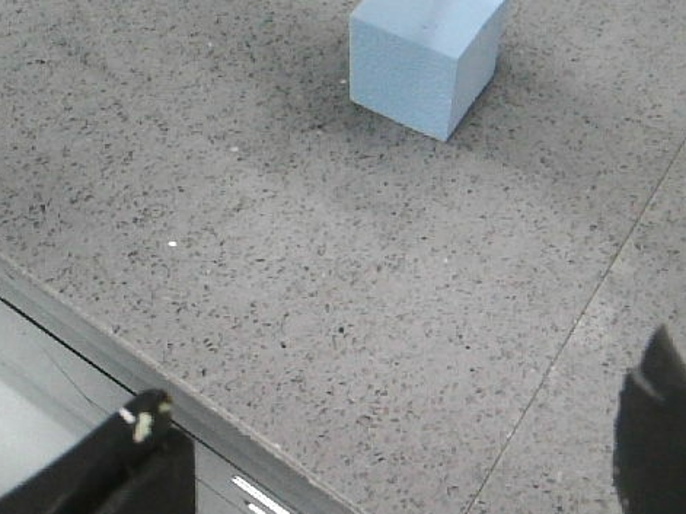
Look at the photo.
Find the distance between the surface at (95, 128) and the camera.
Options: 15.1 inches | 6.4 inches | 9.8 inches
15.1 inches

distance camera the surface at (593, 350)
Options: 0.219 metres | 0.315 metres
0.315 metres

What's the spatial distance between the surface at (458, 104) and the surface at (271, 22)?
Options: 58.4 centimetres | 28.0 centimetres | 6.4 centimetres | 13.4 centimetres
13.4 centimetres

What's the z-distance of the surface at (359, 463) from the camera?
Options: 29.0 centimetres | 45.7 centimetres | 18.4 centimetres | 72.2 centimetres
29.0 centimetres

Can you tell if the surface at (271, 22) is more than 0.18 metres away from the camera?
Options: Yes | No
Yes

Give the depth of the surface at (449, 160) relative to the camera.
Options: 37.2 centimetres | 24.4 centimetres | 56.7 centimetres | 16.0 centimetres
37.2 centimetres

